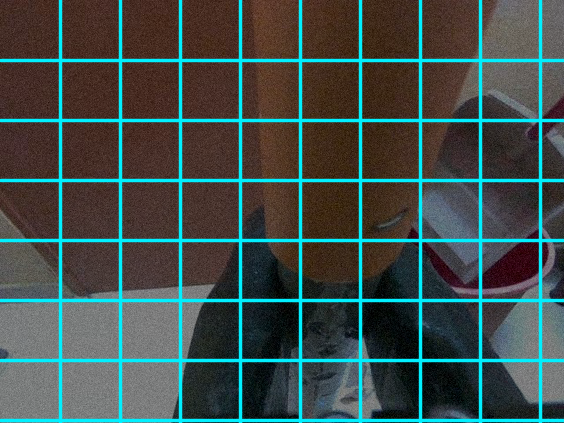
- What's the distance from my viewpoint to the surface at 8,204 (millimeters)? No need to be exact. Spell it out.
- Seven hundred ninety-one millimetres.
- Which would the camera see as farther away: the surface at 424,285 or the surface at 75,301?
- The surface at 75,301.
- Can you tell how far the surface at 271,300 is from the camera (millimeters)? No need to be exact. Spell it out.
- Sixty-three millimetres.
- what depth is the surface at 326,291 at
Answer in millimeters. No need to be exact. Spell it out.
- Sixty-three millimetres.
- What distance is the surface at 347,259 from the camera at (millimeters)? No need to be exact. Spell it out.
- Fifty-eight millimetres.
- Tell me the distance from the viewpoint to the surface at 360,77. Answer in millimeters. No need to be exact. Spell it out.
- Forty-eight millimetres.
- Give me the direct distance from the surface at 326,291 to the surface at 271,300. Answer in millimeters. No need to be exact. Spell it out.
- Ten millimetres.
